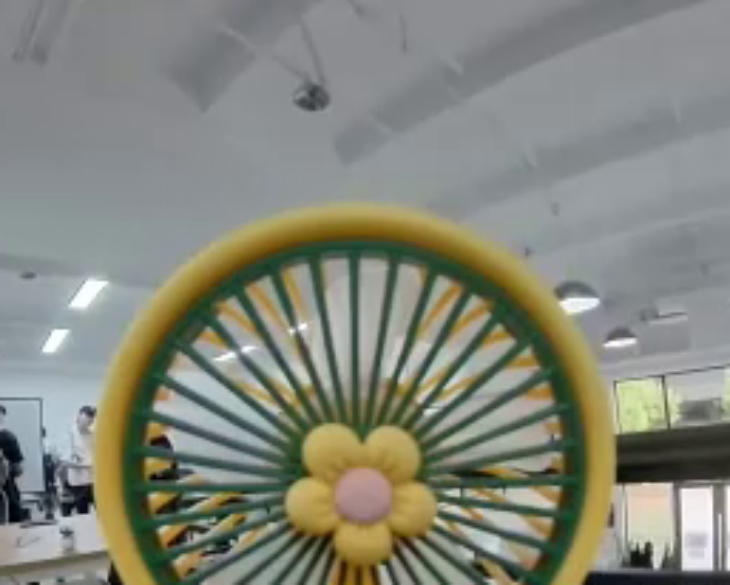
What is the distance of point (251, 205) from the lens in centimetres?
318.7

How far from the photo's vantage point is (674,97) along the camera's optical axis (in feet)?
10.491

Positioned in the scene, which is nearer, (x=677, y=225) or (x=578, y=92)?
(x=578, y=92)

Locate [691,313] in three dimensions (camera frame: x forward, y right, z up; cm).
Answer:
(498.8, 433.3, -5.5)

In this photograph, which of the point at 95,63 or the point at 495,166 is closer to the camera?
the point at 95,63

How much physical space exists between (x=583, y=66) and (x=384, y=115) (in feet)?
5.145

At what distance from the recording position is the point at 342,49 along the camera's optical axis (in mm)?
2930

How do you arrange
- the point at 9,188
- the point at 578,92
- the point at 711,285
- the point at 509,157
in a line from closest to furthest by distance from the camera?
the point at 9,188 → the point at 578,92 → the point at 509,157 → the point at 711,285

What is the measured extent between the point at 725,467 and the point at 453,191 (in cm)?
437.5

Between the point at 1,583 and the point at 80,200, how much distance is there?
2.022 m

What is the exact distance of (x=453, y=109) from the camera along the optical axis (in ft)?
11.593

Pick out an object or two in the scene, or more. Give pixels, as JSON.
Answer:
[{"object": "fan", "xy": [353, 501]}]

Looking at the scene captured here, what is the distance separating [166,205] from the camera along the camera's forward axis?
105.27 inches

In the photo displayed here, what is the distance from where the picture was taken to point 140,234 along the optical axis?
8.202 ft

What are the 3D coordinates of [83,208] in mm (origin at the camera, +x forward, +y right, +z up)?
(2273, -1576, 546)

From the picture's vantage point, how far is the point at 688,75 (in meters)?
2.949

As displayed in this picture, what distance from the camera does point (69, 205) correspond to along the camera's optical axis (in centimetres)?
221.1

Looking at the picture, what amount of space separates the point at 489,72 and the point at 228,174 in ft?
6.581
